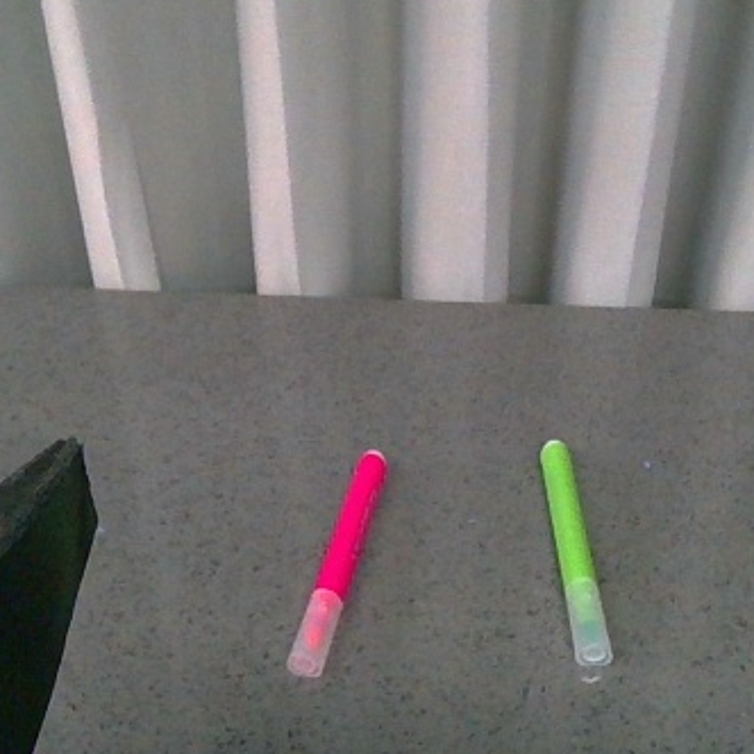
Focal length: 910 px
how far from the green marker are the gripper tips right now
Measure in cm.
=> 35.3 cm.
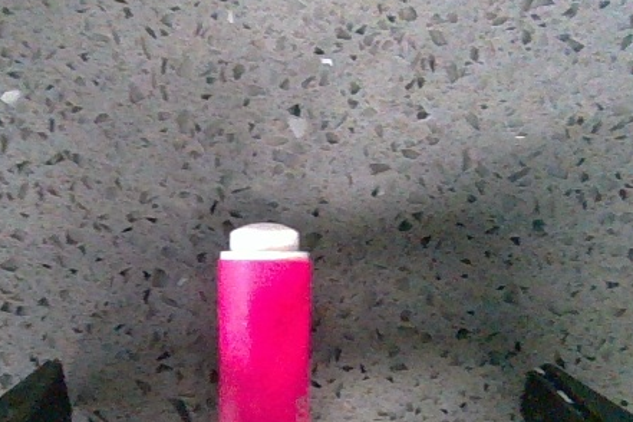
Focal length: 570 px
how far from the pink pen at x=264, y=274 are the gripper tips right now
Measure in cm.
=> 2.2 cm.
